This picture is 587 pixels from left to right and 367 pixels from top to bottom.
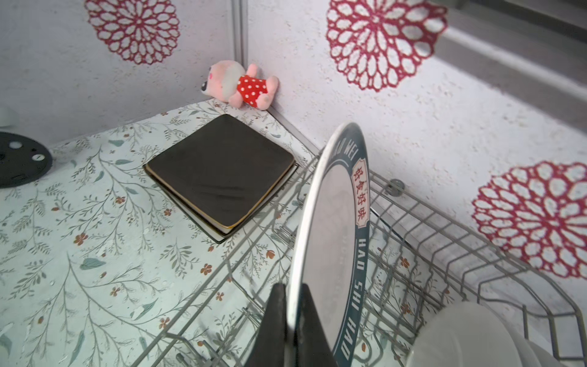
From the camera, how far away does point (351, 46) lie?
15.09 inches

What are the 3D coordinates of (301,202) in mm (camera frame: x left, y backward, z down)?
(-21, -427, 49)

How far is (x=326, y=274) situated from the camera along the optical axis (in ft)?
0.492

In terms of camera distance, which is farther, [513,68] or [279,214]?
[279,214]

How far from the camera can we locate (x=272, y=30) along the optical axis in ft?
1.677

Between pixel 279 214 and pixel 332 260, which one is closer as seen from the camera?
pixel 332 260

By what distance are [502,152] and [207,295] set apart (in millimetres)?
470

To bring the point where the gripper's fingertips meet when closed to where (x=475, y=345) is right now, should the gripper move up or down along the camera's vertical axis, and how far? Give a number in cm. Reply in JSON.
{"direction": "down", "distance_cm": 9.5}

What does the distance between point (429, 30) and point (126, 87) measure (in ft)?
2.115

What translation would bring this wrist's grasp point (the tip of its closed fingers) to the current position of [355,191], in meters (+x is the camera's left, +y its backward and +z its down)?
(-0.062, -0.101, -0.039)

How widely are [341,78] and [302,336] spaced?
0.445m

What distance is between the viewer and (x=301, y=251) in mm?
78

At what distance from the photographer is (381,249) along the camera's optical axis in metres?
0.394

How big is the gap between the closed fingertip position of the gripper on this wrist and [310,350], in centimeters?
3.7

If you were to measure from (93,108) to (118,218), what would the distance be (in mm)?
313

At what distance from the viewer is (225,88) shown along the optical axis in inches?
21.53

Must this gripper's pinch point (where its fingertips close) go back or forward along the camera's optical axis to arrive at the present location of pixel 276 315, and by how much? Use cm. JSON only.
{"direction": "back", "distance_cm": 2.3}

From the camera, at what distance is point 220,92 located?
55.3 centimetres

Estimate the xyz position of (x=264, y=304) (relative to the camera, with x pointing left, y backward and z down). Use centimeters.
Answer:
(4.1, -31.4, 18.1)

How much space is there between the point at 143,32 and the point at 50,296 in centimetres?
49.8

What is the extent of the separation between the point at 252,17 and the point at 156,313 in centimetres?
63.3

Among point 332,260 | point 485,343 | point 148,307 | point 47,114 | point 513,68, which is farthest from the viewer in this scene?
point 47,114

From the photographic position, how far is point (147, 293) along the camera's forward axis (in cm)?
30.0

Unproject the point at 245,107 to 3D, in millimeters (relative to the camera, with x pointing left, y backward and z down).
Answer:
(132, -588, -188)

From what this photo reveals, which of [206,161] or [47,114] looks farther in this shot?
[47,114]

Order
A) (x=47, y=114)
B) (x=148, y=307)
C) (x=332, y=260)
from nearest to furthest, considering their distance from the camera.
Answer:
1. (x=332, y=260)
2. (x=148, y=307)
3. (x=47, y=114)

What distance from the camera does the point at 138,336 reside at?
0.271 m
